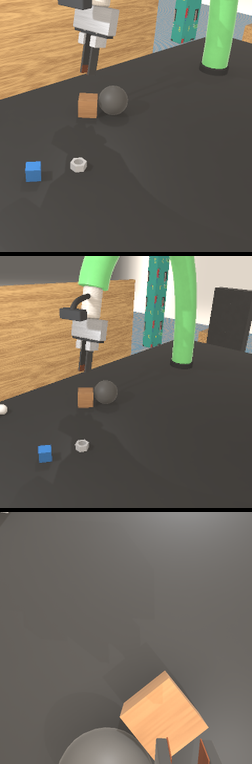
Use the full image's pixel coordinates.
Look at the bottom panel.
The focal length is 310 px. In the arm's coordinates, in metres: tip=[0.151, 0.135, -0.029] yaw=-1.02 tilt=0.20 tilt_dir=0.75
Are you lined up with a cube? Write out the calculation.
Cube: pixel (162, 715)
Spot straight below the gripper: (172, 726)
Offset right in the image ≈ -0.007 m
Offset up in the image ≈ 0.007 m
Image right, in the arm's axes = (cos(yaw), sin(yaw)) = (cos(-1.02), sin(-1.02)) = (0.523, -0.852)
Image up, in the arm's axes = (-sin(yaw), cos(yaw)) = (0.852, 0.523)
Move = offset right * image right + offset up * image up = -0.007 * (0.523, -0.852) + 0.007 * (0.852, 0.523) = (0.002, 0.010) m
Goal = tip + move = (0.151, 0.135) + (0.002, 0.010) = (0.153, 0.145) m
Length of the move = sqrt(0.002^2 + 0.010^2) = 0.010 m
Lined up (within 0.02 m)? 0.010 < 0.02, so yes
